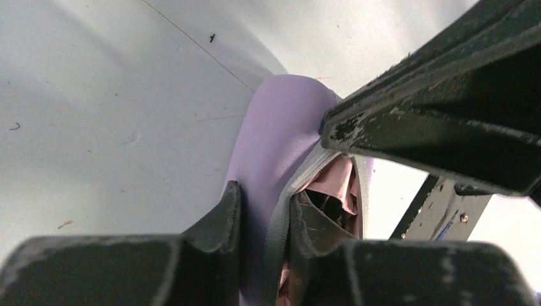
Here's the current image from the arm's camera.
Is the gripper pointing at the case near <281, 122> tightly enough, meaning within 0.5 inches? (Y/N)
N.

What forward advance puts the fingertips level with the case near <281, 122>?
Approx. 0.8 inches.

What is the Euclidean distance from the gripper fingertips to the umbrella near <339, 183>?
Approx. 1.5 inches.

